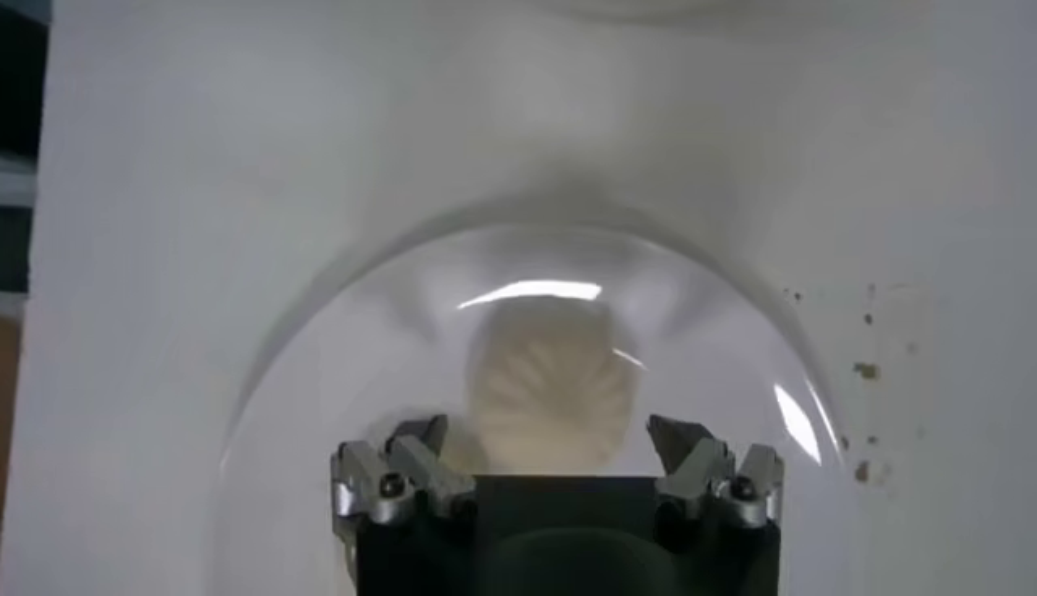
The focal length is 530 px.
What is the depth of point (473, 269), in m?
0.265
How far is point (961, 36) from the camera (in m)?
0.305
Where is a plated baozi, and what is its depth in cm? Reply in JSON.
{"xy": [548, 394], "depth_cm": 27.8}
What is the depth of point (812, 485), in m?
0.284
